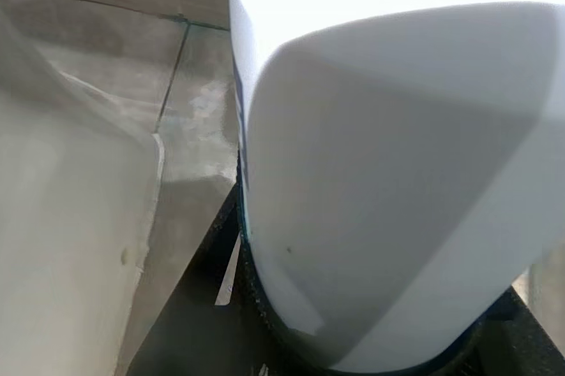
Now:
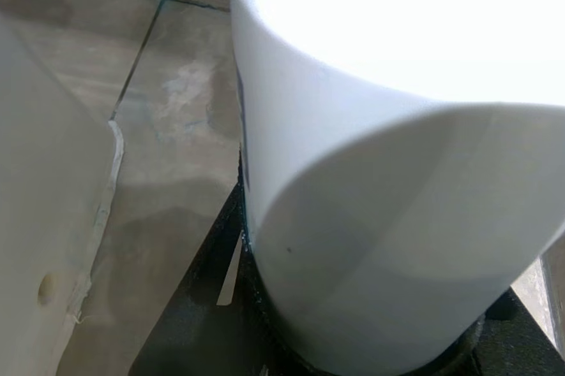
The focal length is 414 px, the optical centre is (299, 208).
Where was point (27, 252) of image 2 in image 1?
[113, 238]
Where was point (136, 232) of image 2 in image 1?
[174, 215]
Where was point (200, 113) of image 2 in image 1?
[216, 124]
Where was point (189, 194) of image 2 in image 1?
[209, 187]
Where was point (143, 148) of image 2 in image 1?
[177, 153]
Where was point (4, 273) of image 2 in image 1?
[102, 252]
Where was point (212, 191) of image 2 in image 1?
[222, 186]
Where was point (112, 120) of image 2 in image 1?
[155, 132]
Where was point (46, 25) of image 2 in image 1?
[106, 55]
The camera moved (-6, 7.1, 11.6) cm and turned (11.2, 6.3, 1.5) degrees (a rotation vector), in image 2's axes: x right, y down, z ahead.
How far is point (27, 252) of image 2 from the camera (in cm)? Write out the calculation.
In image 1: (113, 238)
Lens distortion: small
With the camera's turn undone = (113, 238) rotated by (-11.2, -6.3, -1.5) degrees = (49, 332)
Parallax in y = 332 - 252 = 80 px
Pixels from centre = 332 - 208 = 124 px
Depth = (focal length · move down - pixels from centre · move ahead) / parallax = (414 · 7.1 - 124 · 11.6) / 80 = (2939.4 - 1438.4) / 80 = 1501 / 80 = 18.8 cm
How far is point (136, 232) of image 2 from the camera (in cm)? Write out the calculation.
In image 1: (174, 215)
Lens distortion: small
With the camera's turn undone = (174, 215) rotated by (-11.2, -6.3, -1.5) degrees = (120, 304)
Parallax in y = 304 - 232 = 72 px
Pixels from centre = 304 - 208 = 96 px
Depth = (focal length · move down - pixels from centre · move ahead) / parallax = (414 · 7.1 - 96 · 11.6) / 72 = (2939.4 - 1113.6) / 72 = 1825.8 / 72 = 25.4 cm
